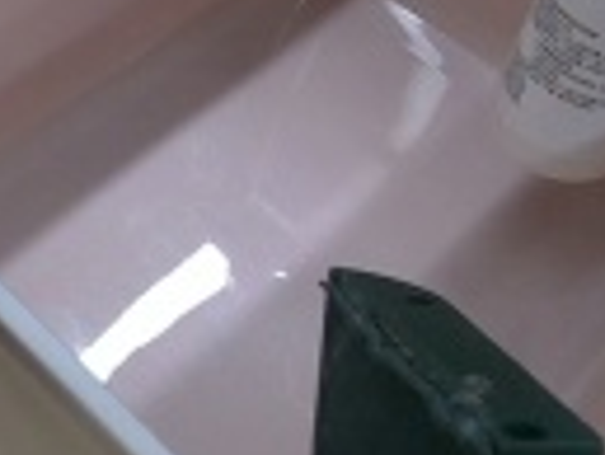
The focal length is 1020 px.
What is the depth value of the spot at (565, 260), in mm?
282 millimetres.
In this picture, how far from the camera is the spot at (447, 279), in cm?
Its depth is about 26.9 centimetres.
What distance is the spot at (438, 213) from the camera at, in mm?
Somewhere near 280 millimetres.
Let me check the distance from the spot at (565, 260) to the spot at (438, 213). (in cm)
roughly 3.3 centimetres
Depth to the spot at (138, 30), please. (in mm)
Around 270 millimetres.
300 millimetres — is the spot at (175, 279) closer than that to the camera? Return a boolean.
True
